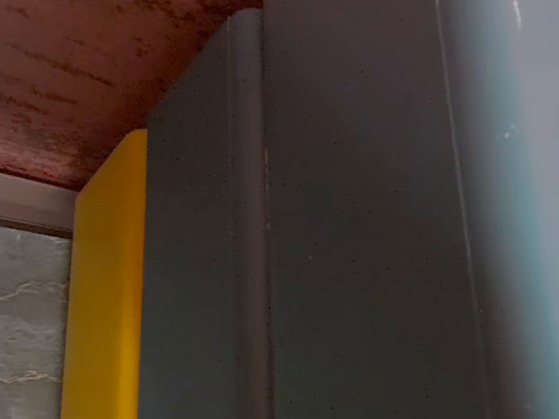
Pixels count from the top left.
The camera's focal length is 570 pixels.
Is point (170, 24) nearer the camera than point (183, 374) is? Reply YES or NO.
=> NO.
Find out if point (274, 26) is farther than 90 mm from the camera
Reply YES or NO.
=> YES.
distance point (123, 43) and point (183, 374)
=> 122 mm.
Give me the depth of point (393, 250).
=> 109 mm.
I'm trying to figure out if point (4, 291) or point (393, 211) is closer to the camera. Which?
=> Point (393, 211).
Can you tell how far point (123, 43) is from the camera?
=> 236 mm.
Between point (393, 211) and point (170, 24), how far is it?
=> 142 mm.
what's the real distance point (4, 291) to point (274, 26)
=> 167 mm.
